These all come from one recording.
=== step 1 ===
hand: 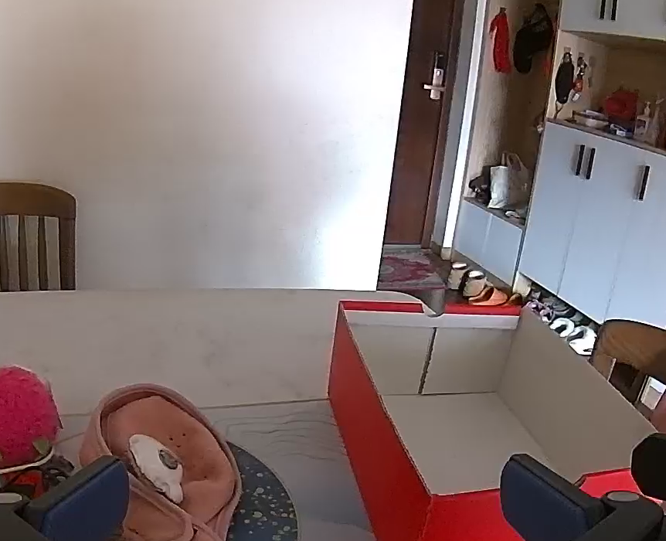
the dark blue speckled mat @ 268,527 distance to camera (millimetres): 414
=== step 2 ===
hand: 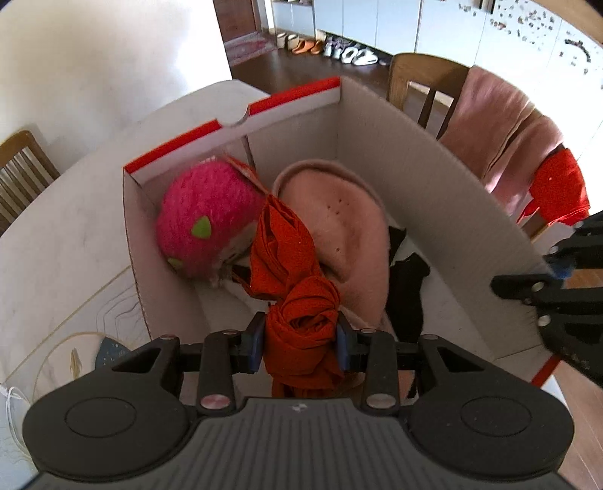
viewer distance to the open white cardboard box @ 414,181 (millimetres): 212
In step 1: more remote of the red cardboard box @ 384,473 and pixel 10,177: pixel 10,177
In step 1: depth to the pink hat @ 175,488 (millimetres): 384
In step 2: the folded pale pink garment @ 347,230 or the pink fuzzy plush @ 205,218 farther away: folded pale pink garment
